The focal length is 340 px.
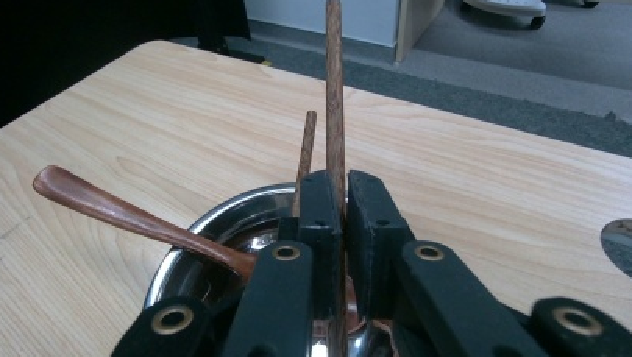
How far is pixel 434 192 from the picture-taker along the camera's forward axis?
0.828 feet

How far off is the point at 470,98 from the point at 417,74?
0.24 meters

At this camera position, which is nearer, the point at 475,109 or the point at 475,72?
the point at 475,109

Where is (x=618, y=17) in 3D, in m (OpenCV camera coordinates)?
(1.338, -0.711, 1.517)

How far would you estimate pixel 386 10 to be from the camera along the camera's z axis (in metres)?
1.31

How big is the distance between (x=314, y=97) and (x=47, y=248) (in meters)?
0.26

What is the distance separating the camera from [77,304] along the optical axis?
0.704 ft

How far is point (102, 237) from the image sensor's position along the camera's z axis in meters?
0.25

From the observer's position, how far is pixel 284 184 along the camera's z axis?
0.661ft

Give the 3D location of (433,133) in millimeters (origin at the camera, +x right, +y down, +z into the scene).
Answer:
(101, -39, 294)

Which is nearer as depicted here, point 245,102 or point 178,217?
point 178,217

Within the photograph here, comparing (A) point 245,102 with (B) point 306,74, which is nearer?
(A) point 245,102

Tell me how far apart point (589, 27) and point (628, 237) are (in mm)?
1755

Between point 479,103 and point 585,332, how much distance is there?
1319 mm

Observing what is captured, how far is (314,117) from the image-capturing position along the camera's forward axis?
0.754 feet

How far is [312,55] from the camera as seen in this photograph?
153.7 cm

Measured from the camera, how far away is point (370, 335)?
0.585 ft
